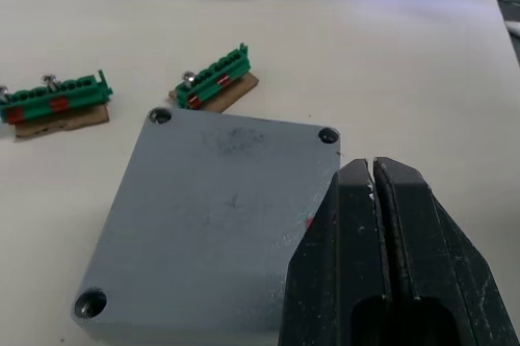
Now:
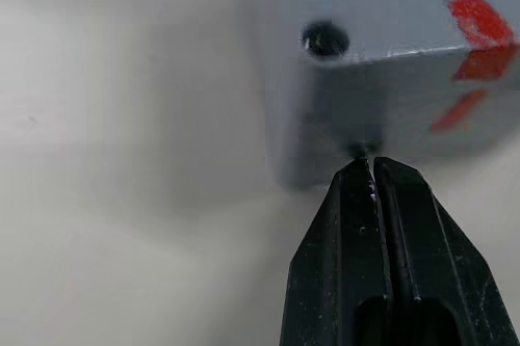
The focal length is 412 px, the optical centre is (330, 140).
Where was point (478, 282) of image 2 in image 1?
on the gripper
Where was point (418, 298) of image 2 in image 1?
on the gripper
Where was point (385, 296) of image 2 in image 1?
on the gripper
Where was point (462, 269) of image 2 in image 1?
on the gripper
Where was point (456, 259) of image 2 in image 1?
on the gripper
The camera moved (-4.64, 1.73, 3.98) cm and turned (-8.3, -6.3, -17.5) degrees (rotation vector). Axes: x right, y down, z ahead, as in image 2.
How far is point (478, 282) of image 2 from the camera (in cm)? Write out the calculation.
Same point in image 1: it moves with the camera, so can't triangulate
Depth ≈ 6.1 cm
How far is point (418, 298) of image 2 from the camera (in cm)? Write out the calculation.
Same point in image 1: it moves with the camera, so can't triangulate
Depth ≈ 5.7 cm
